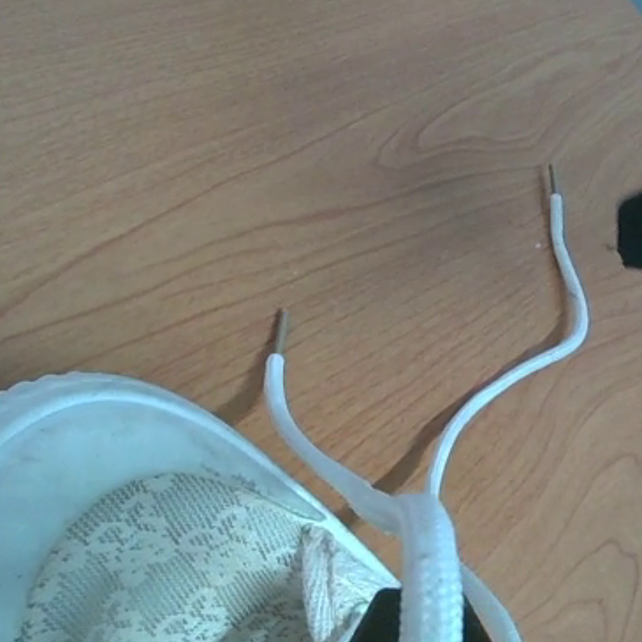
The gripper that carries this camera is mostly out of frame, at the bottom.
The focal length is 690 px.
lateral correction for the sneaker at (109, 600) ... Left
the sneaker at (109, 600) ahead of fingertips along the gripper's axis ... 2.5 cm
